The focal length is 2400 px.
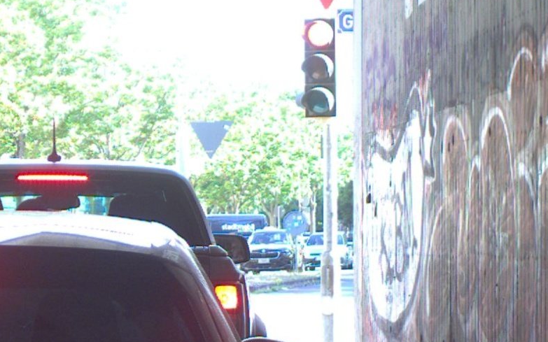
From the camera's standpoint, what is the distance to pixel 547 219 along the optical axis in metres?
9.98

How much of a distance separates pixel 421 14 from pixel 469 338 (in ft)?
8.47

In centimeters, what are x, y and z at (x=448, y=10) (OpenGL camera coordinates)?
(92, 84, -1283)

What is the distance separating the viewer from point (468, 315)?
1207cm

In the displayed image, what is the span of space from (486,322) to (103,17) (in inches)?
2557

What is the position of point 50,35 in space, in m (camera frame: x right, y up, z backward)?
(-6.12, 3.69, -65.67)

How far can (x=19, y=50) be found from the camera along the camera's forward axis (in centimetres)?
6644

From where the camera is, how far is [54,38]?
217ft

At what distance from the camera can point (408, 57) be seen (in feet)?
47.3

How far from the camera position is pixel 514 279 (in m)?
10.8

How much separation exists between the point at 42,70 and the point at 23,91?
31.3ft

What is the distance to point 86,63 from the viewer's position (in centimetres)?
7750

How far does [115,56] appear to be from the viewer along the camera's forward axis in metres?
77.8

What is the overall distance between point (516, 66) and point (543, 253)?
3.28 ft

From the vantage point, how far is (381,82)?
618 inches

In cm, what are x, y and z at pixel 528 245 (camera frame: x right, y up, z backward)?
(110, -32, -1044)
